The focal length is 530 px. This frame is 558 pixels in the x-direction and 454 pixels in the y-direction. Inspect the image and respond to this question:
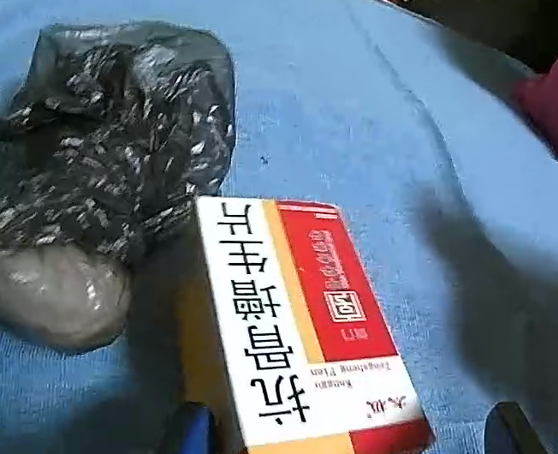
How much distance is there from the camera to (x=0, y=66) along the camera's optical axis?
230 mm

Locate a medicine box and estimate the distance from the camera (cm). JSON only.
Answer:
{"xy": [300, 340], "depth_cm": 12.6}

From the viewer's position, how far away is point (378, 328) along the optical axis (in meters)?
0.136

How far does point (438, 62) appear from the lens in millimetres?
498

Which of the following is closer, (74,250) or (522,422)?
(522,422)

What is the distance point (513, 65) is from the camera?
62.7cm

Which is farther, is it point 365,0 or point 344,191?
point 365,0

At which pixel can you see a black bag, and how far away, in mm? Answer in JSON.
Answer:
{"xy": [116, 156], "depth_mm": 160}

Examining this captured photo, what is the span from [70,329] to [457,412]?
0.139m

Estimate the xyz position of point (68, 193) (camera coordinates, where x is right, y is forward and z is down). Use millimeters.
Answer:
(-60, 141, -10)

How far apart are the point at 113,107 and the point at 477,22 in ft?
2.441

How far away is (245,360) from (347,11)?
1.477ft

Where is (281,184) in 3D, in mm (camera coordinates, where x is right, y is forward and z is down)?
(1, 244, -20)

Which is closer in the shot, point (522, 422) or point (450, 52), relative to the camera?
point (522, 422)

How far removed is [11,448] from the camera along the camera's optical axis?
12.8 centimetres

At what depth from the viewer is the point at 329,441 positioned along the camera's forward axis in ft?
0.357

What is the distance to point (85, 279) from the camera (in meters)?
0.135

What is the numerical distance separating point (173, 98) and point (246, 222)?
0.201ft

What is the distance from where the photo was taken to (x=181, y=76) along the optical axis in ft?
0.598
